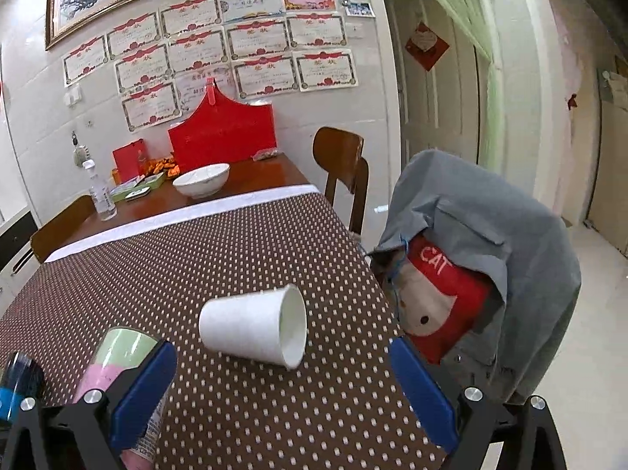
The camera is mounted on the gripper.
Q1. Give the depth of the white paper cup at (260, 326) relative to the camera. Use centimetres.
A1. It's 20.9 centimetres away.

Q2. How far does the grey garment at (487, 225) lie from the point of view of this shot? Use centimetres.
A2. About 35.4 centimetres from the camera.

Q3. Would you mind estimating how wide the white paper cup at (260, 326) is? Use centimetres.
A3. Around 6.1 centimetres across.

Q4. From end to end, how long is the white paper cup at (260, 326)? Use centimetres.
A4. Around 10.2 centimetres long.

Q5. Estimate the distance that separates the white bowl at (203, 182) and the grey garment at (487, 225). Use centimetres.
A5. Just about 63.9 centimetres.

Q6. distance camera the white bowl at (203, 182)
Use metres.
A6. That's 0.642 metres.

